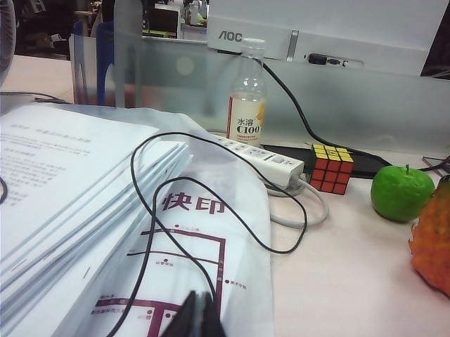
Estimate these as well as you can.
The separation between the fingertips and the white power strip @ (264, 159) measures 15.8 in.
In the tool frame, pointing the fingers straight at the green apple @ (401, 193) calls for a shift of 9.2 in to the right and 6.1 in down.
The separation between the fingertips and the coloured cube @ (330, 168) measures 16.9 in.
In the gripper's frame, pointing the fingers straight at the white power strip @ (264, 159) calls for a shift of 2.2 in to the right and 5.7 in down.
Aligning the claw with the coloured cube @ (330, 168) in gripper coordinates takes 6.2 in to the right and 6.2 in down.
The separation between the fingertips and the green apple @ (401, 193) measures 16.0 in.
